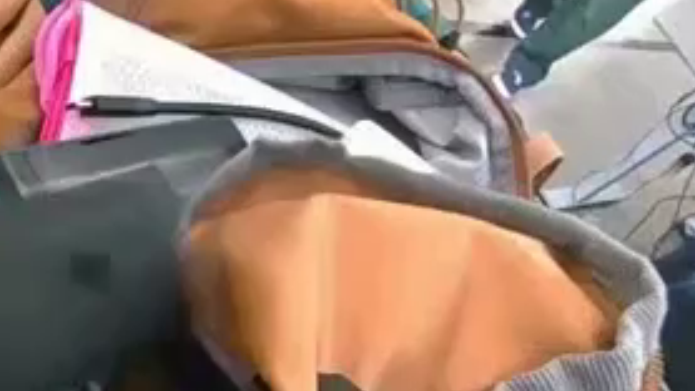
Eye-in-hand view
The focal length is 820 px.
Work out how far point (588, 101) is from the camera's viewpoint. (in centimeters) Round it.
Close to 376 centimeters.
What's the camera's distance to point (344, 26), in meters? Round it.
Point (344, 26) sits about 0.27 meters away.
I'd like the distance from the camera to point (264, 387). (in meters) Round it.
That's 0.09 meters.
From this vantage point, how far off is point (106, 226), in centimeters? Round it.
That's 11 centimeters.
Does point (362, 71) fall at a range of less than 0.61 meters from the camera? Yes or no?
Yes
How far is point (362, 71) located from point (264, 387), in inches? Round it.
I get 7 inches.
